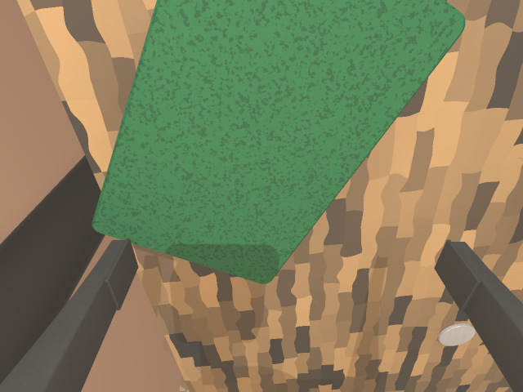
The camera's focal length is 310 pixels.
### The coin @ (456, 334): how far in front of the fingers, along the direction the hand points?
42 millimeters

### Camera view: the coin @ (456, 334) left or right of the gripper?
right

